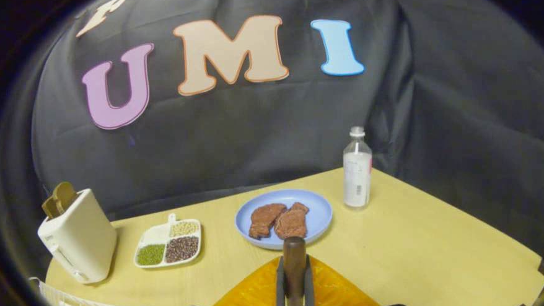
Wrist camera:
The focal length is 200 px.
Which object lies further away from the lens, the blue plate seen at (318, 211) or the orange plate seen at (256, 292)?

the blue plate

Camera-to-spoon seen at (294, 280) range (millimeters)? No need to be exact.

95 millimeters

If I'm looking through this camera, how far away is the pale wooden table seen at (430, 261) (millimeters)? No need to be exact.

207 millimeters

